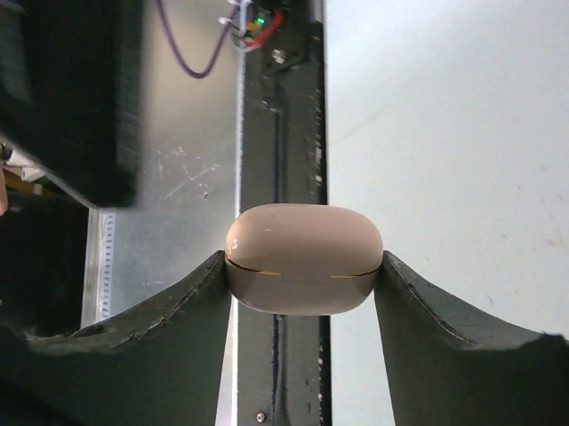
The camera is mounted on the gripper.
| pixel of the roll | Not found. |
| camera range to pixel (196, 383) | 95 millimetres. |
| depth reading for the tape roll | No tape roll in this image. |
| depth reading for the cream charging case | 120 millimetres. |
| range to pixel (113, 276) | 678 millimetres. |
